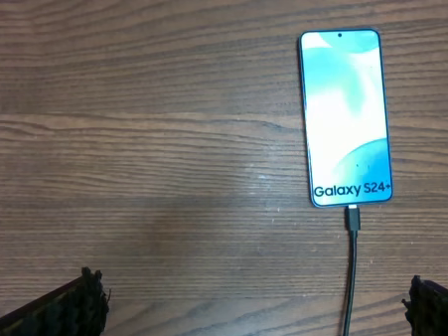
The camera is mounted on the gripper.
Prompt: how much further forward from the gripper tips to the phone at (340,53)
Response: approximately 24.0 centimetres

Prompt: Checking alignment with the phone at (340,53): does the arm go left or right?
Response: right

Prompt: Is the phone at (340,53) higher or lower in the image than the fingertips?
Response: higher

